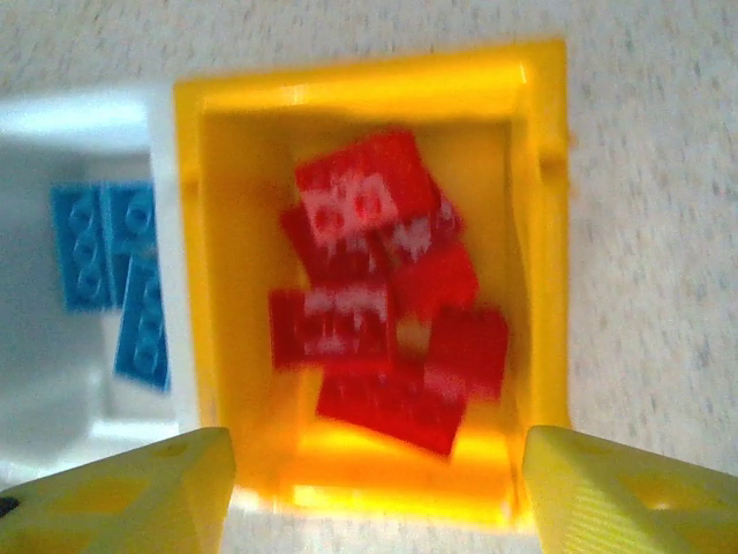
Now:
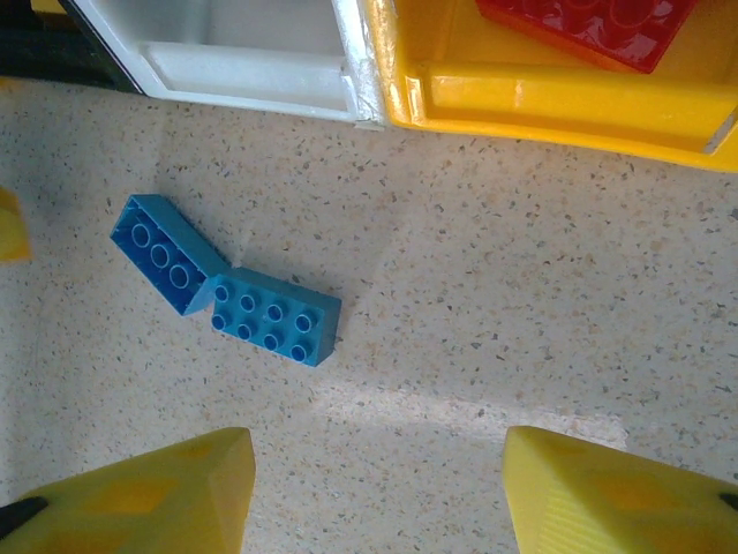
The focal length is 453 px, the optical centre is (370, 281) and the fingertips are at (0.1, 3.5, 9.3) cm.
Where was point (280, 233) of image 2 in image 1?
out of view
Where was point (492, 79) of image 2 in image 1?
[333, 486]
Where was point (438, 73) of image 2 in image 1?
[292, 482]
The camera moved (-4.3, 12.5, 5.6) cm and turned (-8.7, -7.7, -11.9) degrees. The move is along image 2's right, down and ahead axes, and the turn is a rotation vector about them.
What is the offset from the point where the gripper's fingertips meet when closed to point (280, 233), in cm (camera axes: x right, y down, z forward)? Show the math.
Match in image 1: out of view, so can't triangulate
Estimated depth ≈ 23.6 cm
Right of the camera = (x - centre x) * depth / focal length = (280 - 370) * 23.6 / 453 = -4.7 cm
Down from the camera = (y - centre y) * depth / focal length = (233 - 281) * 23.6 / 453 = -2.5 cm
Offset = (right, down, depth) - fingertips = (-4.7, -2.5, 23.6) - (0.1, 3.5, 9.3) = (-4.8, -6.0, 14.3) cm
Would the fingertips close on that exact spot? no
